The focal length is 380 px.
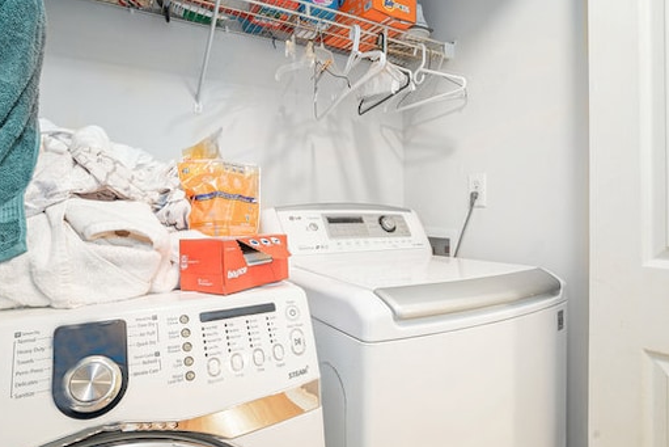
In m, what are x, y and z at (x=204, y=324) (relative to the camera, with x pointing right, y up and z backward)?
(-0.21, -0.16, -0.63)

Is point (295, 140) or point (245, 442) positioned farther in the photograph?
point (295, 140)

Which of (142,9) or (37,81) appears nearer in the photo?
(37,81)

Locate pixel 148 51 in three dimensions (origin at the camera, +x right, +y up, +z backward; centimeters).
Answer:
(-65, 60, -134)

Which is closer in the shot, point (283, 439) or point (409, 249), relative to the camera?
point (283, 439)

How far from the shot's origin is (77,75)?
1.24m

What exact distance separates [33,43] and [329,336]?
0.76m

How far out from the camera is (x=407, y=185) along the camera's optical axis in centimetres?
185

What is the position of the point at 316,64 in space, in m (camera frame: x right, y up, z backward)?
(-0.07, 0.59, -1.40)

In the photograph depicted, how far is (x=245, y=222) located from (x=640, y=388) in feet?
3.39

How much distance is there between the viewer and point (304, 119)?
163 centimetres

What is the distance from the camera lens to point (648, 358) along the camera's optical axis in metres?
0.84

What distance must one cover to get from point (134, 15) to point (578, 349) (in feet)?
5.96

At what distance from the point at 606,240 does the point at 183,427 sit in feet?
3.13

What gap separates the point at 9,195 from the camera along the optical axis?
63 cm

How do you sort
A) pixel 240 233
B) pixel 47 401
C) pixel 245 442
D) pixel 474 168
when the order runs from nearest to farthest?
pixel 47 401
pixel 245 442
pixel 240 233
pixel 474 168

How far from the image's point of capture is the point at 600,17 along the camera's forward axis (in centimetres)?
89

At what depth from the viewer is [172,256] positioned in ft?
2.48

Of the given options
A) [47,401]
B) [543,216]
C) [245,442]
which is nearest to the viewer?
[47,401]

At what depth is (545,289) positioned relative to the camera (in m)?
0.98

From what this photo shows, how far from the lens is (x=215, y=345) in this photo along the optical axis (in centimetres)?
62

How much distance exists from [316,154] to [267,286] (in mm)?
1004

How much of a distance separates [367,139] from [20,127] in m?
1.36
